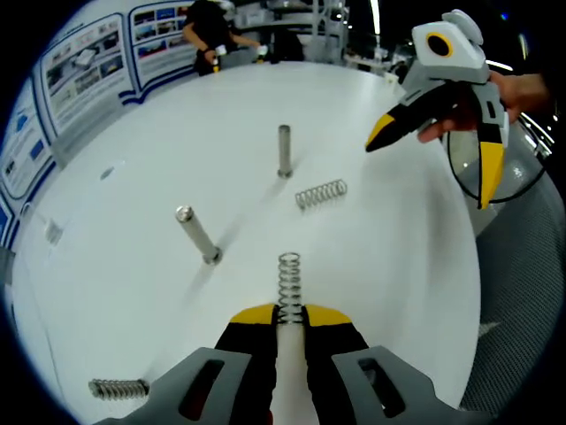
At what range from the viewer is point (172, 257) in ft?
0.464

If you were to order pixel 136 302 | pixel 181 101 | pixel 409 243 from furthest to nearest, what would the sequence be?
pixel 181 101 → pixel 409 243 → pixel 136 302

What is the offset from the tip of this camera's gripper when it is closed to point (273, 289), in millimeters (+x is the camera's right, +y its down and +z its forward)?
(-13, -5, 13)

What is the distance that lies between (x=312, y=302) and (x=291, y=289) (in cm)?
1.8

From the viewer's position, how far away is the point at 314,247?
15.0 centimetres

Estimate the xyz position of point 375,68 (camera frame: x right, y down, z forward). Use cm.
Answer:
(259.3, -430.4, 371.9)

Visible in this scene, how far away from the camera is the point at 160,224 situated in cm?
16.3

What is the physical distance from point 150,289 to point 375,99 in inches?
26.25

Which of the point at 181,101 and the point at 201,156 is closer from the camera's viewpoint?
the point at 201,156

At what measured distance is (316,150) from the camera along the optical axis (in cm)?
23.8

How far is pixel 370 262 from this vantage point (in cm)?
14.1

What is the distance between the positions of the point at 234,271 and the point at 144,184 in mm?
190

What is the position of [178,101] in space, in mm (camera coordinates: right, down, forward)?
(-370, -394, 474)

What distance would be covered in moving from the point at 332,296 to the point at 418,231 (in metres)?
0.117

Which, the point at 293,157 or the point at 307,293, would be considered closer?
the point at 307,293

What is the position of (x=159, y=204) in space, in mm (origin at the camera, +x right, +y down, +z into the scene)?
(-145, -15, 180)

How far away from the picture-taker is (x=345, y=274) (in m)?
0.136

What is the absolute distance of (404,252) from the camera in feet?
0.475

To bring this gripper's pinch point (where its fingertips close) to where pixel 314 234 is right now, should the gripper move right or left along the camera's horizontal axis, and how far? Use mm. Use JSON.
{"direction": "right", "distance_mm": 20}

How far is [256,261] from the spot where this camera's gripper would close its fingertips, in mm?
45

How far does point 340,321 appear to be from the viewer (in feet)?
0.261

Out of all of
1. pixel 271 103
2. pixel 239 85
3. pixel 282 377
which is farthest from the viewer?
pixel 239 85

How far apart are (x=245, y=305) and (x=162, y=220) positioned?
4.91 inches

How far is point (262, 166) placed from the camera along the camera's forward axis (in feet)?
0.711

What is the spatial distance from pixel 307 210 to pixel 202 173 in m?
0.136

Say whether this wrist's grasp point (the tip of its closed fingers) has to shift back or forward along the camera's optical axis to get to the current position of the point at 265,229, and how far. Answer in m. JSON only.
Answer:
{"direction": "forward", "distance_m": 0.046}

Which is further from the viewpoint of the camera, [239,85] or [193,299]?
[239,85]
